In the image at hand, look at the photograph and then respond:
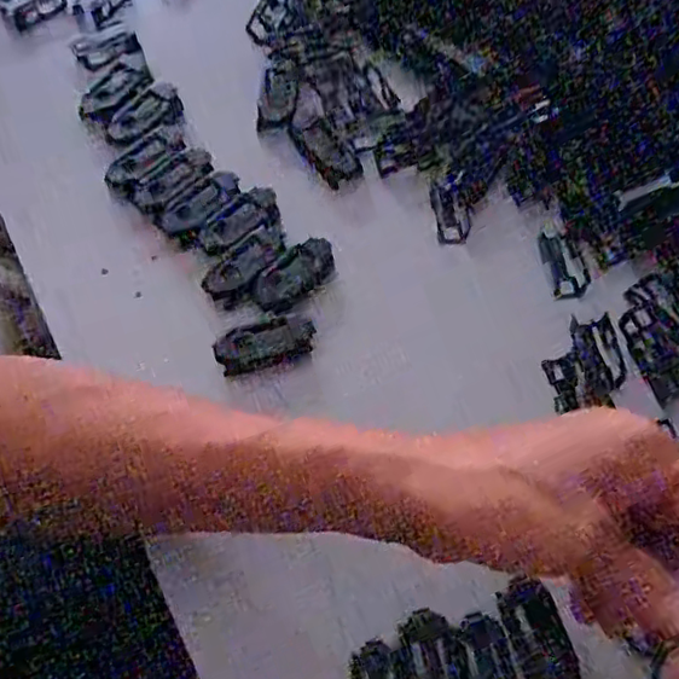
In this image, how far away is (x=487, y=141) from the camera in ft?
1.37

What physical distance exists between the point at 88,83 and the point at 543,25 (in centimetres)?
27.2

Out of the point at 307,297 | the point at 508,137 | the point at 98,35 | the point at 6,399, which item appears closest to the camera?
the point at 6,399

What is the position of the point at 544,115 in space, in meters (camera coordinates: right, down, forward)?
(0.117, -0.128, 0.414)

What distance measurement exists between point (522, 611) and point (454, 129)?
0.868 ft

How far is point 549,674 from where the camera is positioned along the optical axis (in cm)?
30.4

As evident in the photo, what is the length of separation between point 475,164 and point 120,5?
0.830 feet

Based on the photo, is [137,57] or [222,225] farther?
[137,57]

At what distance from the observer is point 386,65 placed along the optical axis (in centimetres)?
44.7

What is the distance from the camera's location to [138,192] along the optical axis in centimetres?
39.6

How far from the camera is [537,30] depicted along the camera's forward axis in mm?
428

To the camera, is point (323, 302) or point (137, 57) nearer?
point (323, 302)

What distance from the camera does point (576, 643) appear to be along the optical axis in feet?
0.99

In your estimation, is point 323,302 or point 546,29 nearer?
point 323,302

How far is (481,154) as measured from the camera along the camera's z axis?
0.42m

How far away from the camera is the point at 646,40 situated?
401mm

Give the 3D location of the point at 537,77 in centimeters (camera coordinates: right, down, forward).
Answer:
(11.5, -15.2, 42.0)

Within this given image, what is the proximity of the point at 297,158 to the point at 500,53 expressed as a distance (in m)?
0.14

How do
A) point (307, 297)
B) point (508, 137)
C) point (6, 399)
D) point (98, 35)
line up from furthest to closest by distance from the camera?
1. point (98, 35)
2. point (508, 137)
3. point (307, 297)
4. point (6, 399)

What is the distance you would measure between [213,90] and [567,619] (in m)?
0.34

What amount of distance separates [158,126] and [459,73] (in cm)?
18.1

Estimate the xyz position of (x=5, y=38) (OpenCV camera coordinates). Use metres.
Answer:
(-0.213, -0.192, 0.461)

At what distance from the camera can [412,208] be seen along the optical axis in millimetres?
409
